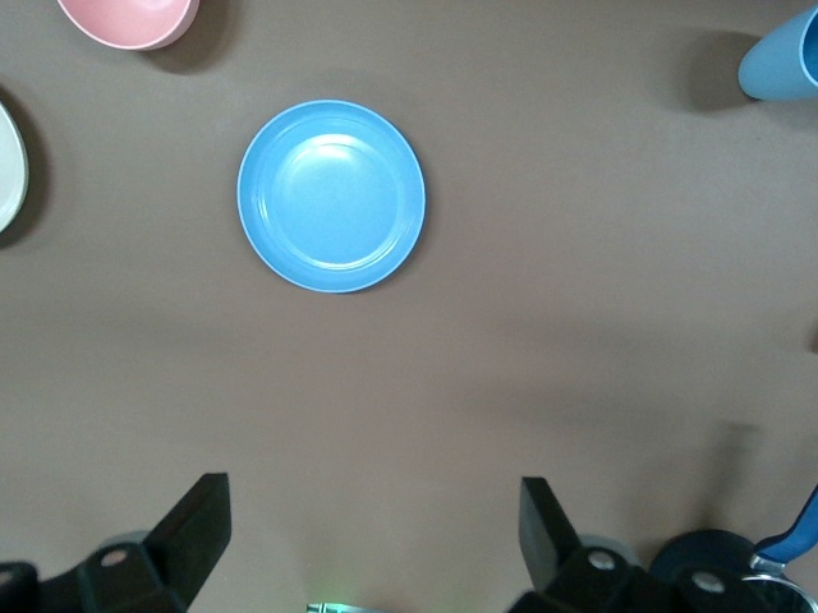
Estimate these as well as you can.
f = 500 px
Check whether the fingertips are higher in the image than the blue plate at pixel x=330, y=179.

No.

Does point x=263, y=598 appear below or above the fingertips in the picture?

In the picture, point x=263, y=598 is below the fingertips.

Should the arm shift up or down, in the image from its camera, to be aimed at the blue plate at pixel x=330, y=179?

In the picture, up.

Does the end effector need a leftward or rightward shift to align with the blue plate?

Left, judging by the image.

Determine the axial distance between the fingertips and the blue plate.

Something like 15.2 inches.

